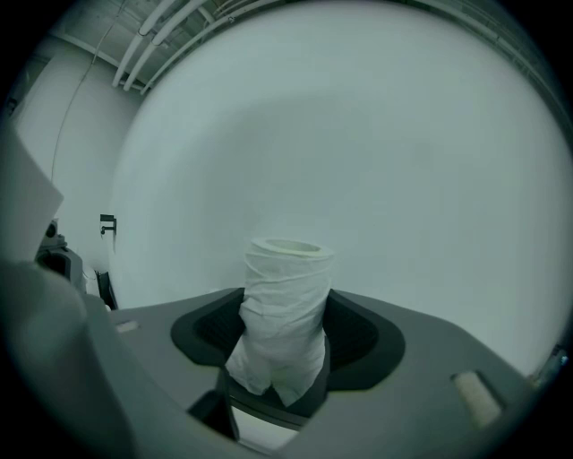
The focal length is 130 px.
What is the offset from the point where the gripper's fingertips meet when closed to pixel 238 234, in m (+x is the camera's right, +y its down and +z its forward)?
(-0.056, -0.043, 0.064)

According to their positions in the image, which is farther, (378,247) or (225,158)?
(225,158)

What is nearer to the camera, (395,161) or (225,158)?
(395,161)

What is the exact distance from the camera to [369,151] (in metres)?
0.13

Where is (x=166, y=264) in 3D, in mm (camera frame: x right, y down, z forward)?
(-232, 74, 206)

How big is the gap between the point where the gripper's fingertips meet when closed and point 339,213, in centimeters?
9.8

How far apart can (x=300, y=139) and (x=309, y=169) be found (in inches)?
1.70

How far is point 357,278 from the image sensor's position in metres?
0.14

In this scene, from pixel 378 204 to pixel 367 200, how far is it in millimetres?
14

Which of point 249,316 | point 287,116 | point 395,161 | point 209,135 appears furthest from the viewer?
point 209,135

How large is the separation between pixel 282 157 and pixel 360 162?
0.301 feet

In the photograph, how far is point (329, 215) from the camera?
143 millimetres

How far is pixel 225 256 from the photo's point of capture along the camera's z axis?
0.17 meters

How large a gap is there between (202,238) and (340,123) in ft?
0.81

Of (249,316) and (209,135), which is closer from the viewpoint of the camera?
(249,316)

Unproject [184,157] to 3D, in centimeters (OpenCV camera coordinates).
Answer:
(-18.8, -12.7, 19.9)

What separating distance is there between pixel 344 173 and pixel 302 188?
0.165 feet

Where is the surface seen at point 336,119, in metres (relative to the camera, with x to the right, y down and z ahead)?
(0.061, -0.133, 0.138)

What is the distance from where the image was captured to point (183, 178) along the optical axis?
19.9 cm

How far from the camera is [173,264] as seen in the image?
201 millimetres

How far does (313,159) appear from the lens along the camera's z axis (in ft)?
0.48

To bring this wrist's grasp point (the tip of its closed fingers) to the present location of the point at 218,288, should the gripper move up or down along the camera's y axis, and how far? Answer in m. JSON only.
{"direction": "down", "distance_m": 0.036}

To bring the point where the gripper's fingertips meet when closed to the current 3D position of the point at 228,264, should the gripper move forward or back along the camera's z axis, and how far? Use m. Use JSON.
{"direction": "forward", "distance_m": 0.066}

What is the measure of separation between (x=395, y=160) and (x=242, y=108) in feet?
0.78

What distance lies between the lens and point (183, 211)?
19.6cm

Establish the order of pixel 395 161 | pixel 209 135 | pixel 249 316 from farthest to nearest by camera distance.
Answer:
pixel 209 135 → pixel 395 161 → pixel 249 316

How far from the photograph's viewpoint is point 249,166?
0.545 ft
